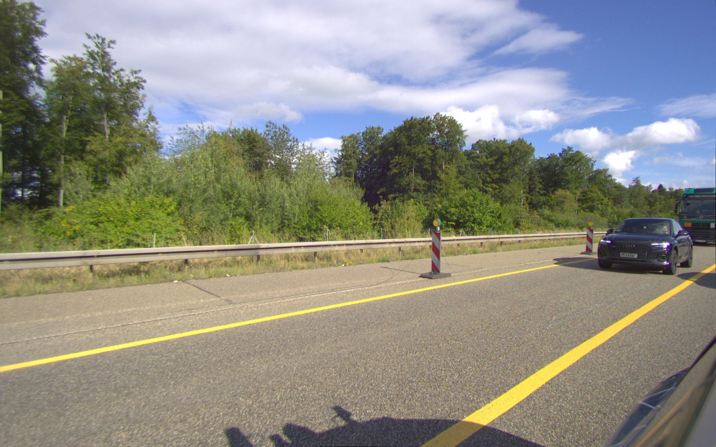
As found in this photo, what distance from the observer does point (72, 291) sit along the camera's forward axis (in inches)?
290

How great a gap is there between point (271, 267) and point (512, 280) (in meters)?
6.26

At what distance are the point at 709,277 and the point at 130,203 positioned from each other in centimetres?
2267

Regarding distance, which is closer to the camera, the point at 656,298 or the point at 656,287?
the point at 656,298

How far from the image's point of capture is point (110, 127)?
157 ft

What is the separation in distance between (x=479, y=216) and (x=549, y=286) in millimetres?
22821

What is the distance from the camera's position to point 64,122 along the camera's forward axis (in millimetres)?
50662

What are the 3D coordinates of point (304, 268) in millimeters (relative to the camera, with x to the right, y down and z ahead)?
(-1431, 1393, 10868)

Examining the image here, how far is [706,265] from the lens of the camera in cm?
1237

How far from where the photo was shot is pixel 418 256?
14095 mm

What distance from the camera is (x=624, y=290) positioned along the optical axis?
7828 mm

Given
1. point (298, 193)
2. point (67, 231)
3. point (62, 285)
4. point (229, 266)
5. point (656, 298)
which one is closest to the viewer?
point (656, 298)

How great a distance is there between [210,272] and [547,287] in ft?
26.1

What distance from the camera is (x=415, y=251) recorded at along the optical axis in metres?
15.3

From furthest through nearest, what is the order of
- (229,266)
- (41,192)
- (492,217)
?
1. (41,192)
2. (492,217)
3. (229,266)

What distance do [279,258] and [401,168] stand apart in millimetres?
68951

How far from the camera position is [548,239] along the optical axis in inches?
929

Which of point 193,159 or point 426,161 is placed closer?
point 193,159

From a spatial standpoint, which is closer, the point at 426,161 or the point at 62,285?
the point at 62,285

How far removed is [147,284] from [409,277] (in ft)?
19.8

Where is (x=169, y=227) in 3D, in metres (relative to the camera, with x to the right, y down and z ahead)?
(-8.37, 0.36, 16.83)

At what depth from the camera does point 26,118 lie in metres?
45.2

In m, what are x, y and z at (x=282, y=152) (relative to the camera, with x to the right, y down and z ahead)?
(-10.72, -9.76, 55.92)
